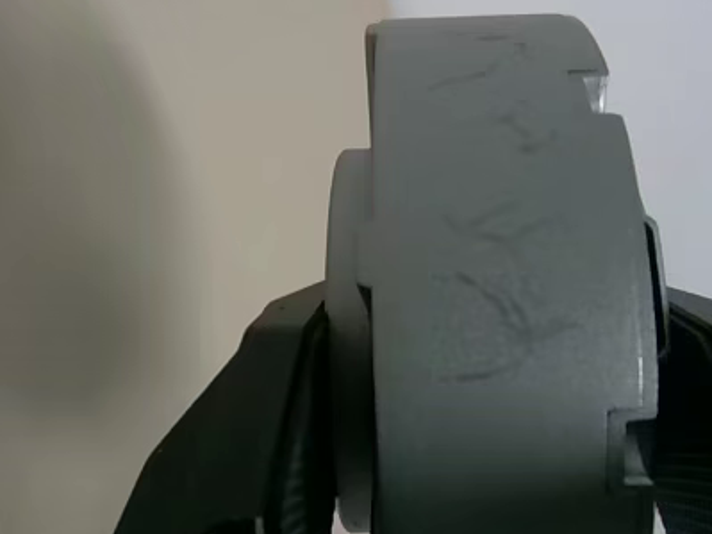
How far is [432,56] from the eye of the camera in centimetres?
9.0

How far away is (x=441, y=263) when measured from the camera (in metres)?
0.07

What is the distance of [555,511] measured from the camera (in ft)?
0.23

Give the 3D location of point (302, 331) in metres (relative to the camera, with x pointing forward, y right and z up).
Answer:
(0.077, -0.006, -0.007)

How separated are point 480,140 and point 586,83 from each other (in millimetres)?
17

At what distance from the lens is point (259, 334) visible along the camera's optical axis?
77 mm

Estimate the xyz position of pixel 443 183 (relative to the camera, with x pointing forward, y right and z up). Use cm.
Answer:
(7.7, 1.0, 0.9)

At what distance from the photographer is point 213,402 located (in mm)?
69

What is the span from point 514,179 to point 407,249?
15mm

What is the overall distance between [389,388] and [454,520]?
0.01 meters

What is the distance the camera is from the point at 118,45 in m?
0.19

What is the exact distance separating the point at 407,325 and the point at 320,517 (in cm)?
2.4

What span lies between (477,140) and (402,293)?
0.02m

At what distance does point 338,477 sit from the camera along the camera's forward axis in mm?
83

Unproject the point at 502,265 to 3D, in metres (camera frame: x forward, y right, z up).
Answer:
(0.071, 0.015, 0.000)

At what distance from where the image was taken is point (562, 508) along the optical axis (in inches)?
2.74

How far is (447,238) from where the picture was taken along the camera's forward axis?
0.240ft

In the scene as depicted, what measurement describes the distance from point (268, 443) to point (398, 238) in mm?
24
